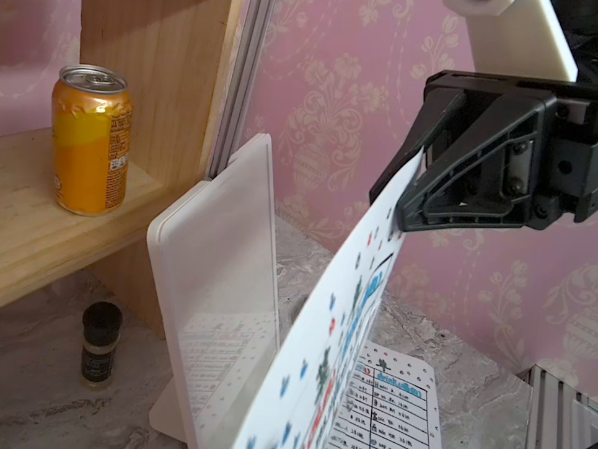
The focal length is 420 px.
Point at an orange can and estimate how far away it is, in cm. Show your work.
Position in the image: (90, 98)
Edges: (53, 140), (129, 140)
Apparent size = 129 - 53 = 76 px
True size ≈ 6.1 cm
Distance from the camera = focal length * true size / apparent size = 420 * 6.1 / 76 = 33.7 cm
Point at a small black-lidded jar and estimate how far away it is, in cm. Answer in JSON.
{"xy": [103, 315], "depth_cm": 45.5}
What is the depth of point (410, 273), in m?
0.829
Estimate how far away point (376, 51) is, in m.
0.730
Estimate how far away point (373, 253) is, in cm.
18.1
